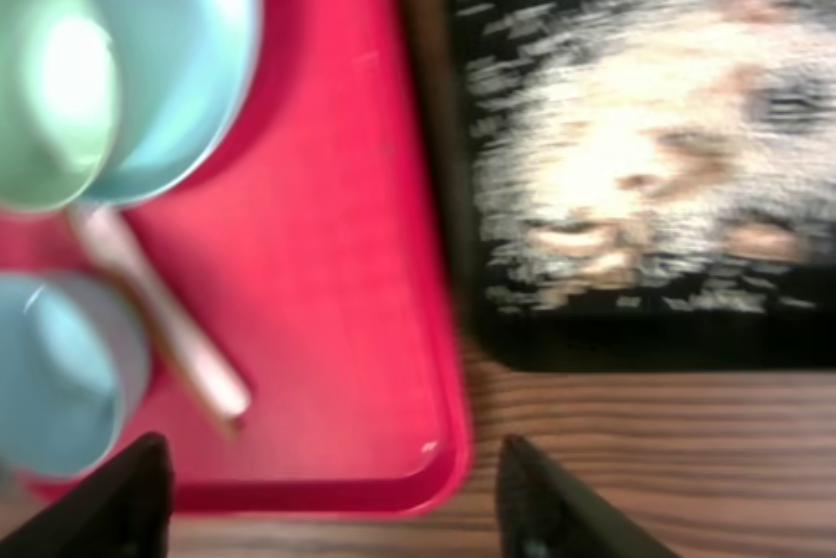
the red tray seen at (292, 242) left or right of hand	Left.
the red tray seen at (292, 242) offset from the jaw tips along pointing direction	20 centimetres.
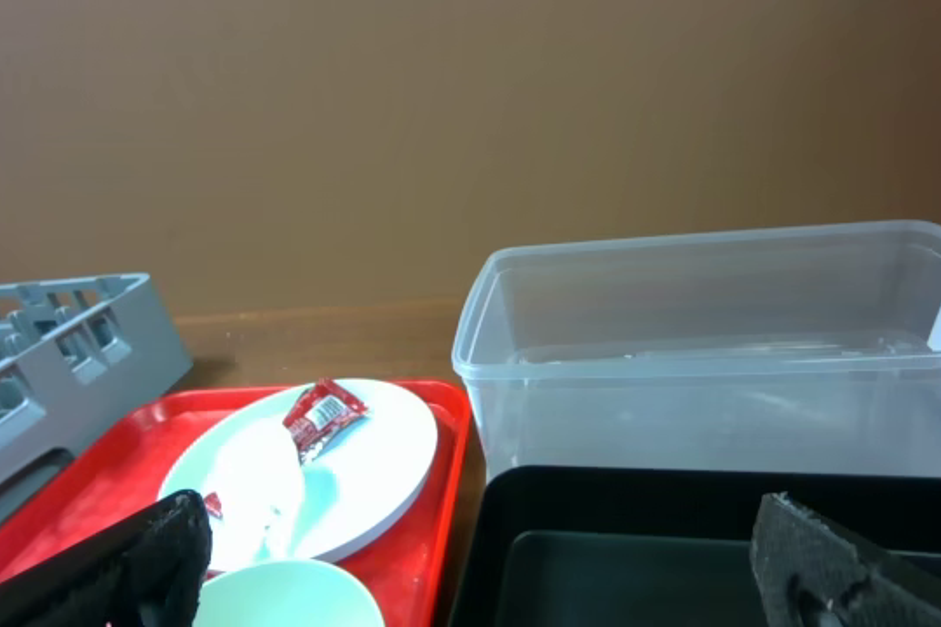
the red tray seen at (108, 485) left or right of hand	Left.
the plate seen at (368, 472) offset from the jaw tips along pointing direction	23 centimetres.
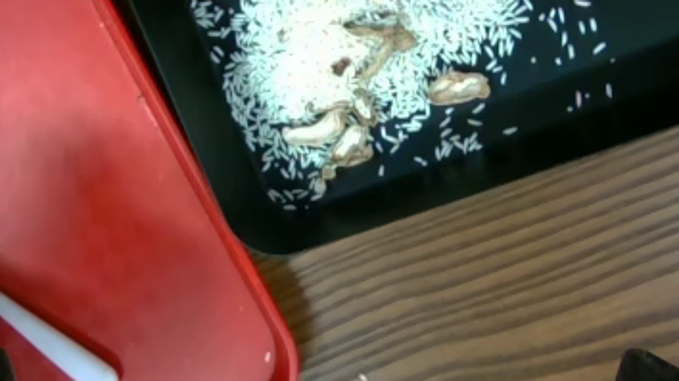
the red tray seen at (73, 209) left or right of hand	Left.
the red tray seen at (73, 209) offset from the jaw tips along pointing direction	23 centimetres.
